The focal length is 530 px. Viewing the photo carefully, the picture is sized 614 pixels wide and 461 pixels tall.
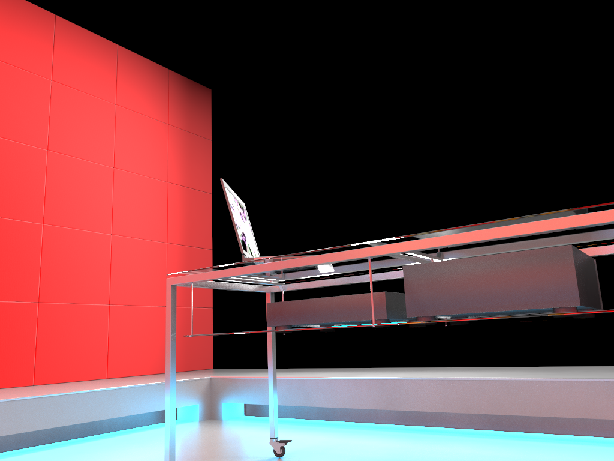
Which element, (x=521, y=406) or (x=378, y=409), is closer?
(x=521, y=406)

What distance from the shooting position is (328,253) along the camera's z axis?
1.50 m

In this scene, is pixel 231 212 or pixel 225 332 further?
pixel 225 332

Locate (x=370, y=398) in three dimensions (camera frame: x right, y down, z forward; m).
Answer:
(0.32, 0.83, 2.65)

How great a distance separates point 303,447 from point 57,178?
243cm

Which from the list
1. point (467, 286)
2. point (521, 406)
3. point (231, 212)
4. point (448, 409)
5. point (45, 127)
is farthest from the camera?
point (45, 127)

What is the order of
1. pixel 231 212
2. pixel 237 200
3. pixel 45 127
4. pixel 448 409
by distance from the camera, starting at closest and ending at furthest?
1. pixel 231 212
2. pixel 237 200
3. pixel 448 409
4. pixel 45 127

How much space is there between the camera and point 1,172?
325 cm

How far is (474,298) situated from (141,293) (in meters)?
3.09

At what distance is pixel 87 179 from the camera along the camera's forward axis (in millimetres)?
3718

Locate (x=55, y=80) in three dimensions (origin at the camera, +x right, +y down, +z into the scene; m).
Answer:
(-1.72, -1.03, 3.64)

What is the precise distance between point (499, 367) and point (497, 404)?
0.78 m

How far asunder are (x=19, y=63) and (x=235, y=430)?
2.68 m

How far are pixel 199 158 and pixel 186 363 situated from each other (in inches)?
68.3

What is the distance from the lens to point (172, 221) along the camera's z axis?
4295 mm

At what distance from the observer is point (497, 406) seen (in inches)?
90.2

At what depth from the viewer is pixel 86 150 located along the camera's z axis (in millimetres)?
3749

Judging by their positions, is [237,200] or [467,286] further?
[237,200]

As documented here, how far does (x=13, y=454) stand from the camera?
2.40m

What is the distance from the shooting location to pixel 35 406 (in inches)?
95.4

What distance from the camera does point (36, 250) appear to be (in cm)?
335

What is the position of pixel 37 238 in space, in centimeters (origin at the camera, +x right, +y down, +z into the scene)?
(-171, 5, 337)

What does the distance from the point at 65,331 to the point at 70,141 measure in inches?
50.7
